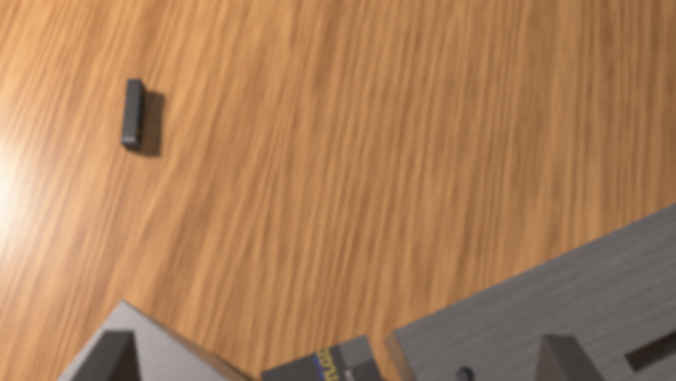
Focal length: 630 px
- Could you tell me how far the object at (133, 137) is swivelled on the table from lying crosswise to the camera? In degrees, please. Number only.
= 89
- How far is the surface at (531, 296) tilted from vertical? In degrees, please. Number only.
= 90
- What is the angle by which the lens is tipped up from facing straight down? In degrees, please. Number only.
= 20
